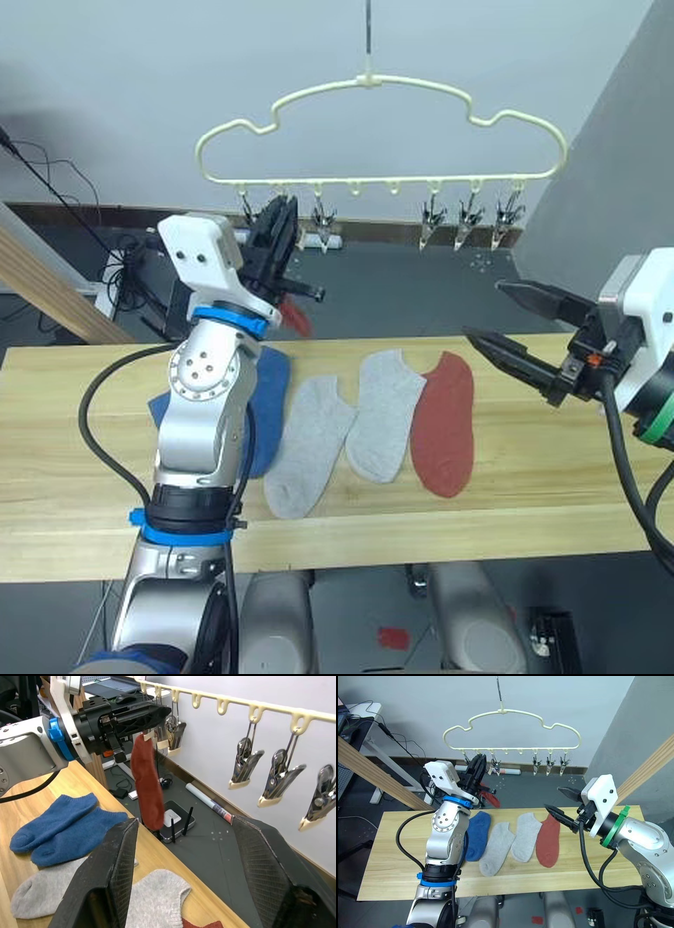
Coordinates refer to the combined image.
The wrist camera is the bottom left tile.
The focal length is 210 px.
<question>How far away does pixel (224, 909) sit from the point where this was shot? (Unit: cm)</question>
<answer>28.5</answer>
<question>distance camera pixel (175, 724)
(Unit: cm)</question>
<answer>26.0</answer>
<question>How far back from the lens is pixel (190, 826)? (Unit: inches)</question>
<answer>46.6</answer>
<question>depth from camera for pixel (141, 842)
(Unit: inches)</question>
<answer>14.5</answer>
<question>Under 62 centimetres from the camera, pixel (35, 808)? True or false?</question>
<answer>true</answer>
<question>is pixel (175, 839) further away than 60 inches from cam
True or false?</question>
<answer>false</answer>
